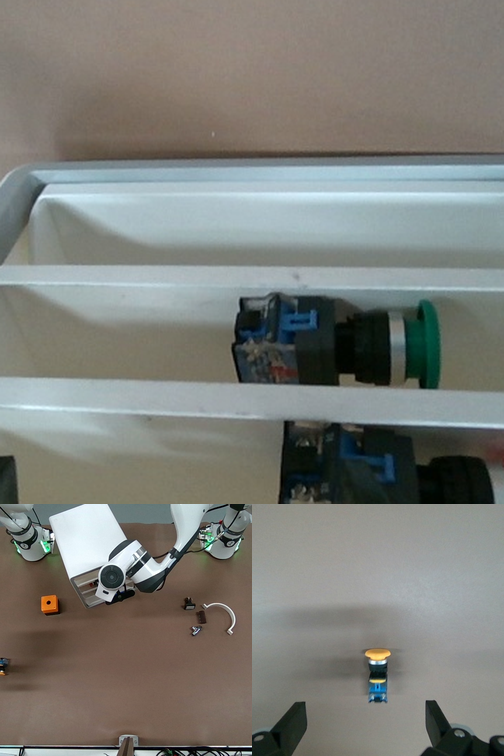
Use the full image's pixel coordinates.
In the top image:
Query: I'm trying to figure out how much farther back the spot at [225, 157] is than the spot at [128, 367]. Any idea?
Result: 4.2 cm
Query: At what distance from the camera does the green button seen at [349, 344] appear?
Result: 21.0 cm
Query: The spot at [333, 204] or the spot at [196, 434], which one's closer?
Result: The spot at [196, 434]
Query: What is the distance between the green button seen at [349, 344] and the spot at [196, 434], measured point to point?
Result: 7.3 cm
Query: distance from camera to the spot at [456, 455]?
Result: 16.4 cm
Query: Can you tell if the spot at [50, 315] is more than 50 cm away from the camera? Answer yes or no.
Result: No
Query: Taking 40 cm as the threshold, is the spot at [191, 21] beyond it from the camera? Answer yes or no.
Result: No
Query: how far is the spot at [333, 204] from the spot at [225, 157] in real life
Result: 6.2 cm
